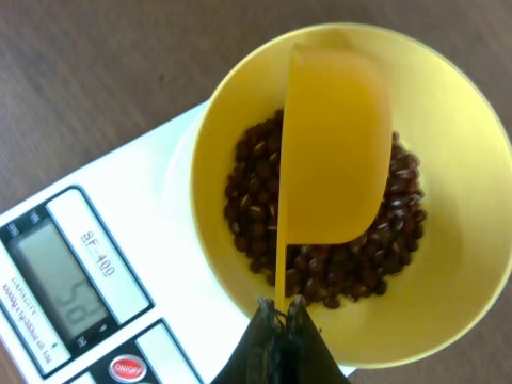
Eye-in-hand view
Input: wrist view, how much up or down to line the jaws with the yellow scoop located at 337,105, in millimetres?
Output: up: 50 mm
Input: How big is the sideways gap from the hand to the display located at 69,300, and which way, in millimetres?
Output: left: 97 mm
Input: Is the gripper more to the left than the scale located at 110,309 is? Yes or no?
Output: no
